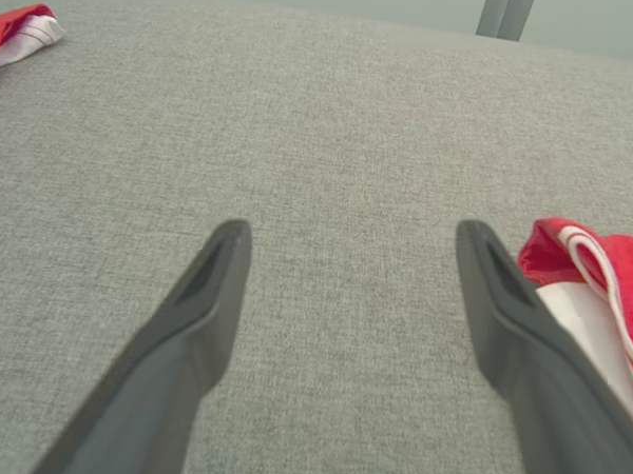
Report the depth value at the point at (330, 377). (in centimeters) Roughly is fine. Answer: 17 centimeters
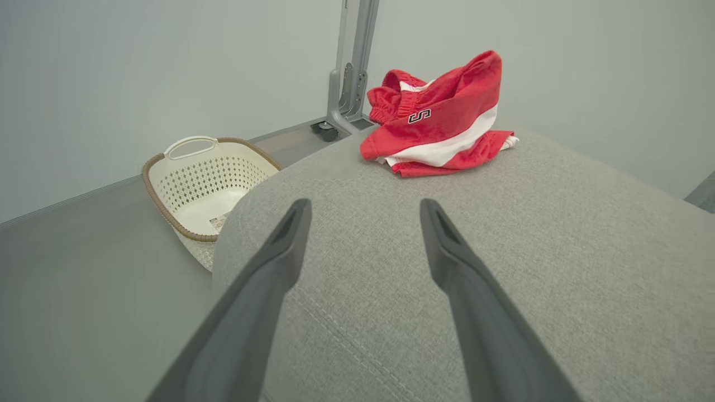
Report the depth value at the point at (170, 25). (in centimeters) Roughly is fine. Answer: 53 centimeters
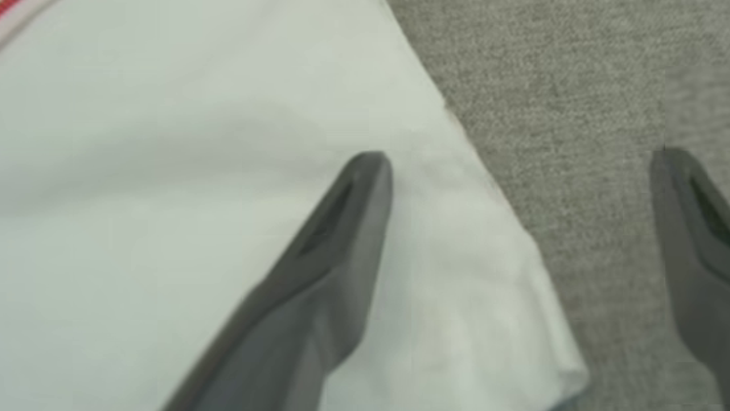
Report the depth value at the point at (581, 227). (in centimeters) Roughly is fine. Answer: 10 centimeters
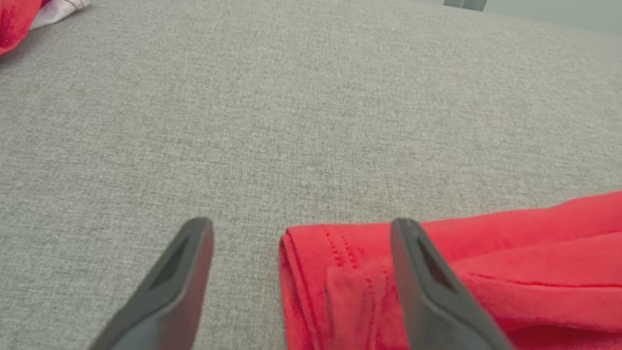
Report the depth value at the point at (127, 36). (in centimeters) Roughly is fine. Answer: 28 centimeters
